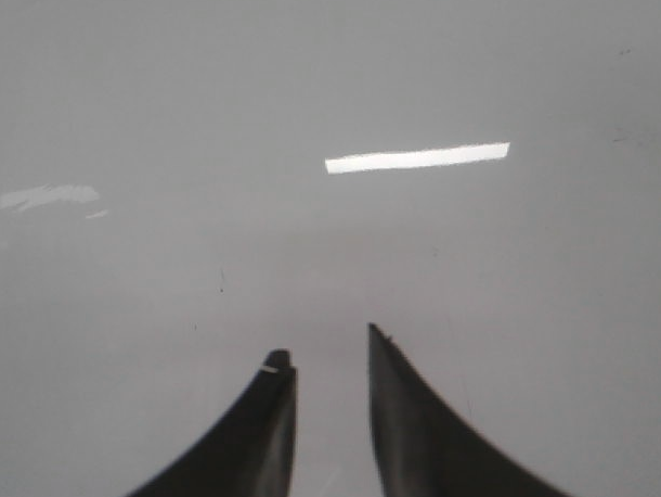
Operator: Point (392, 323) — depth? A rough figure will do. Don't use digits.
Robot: Sixteen inches
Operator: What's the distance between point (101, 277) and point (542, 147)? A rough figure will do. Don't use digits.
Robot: Thirteen inches
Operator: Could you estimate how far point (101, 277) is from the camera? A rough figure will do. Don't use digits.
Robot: Sixteen inches
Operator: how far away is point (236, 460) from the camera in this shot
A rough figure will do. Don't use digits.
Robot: Three inches
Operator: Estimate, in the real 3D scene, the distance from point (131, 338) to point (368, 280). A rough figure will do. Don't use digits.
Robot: Seven inches
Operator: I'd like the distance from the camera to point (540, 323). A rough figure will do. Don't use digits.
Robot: Fifteen inches
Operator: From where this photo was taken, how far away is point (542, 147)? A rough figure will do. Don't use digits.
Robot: Fifteen inches
